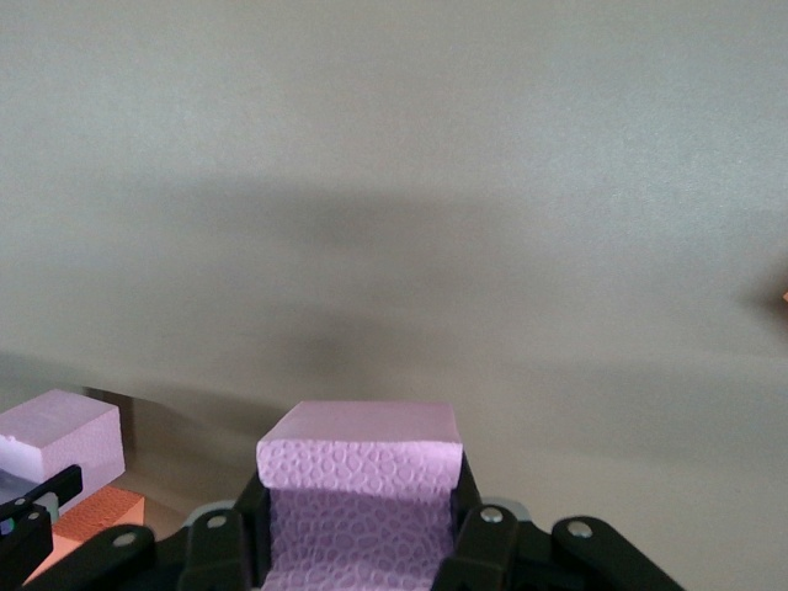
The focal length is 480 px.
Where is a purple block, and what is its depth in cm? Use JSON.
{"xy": [360, 474], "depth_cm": 12.7}
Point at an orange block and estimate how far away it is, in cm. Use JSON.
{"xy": [111, 505], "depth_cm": 38.3}
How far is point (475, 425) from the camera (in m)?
0.330
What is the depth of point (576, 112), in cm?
27.5
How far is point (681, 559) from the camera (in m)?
0.323
